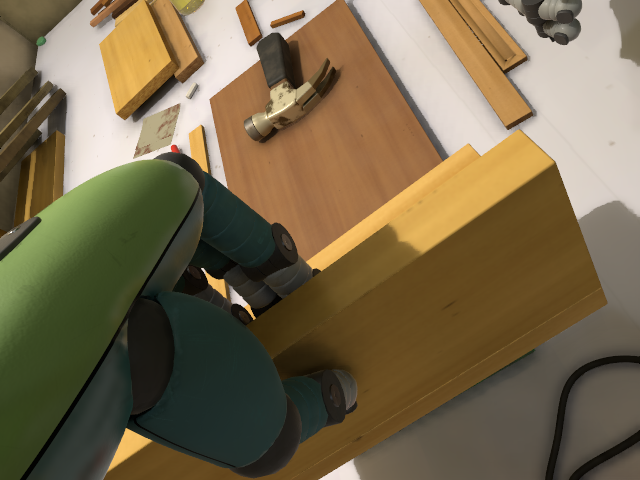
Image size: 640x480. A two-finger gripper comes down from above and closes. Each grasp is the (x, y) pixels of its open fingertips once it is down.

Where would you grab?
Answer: [[268, 92], [341, 63]]

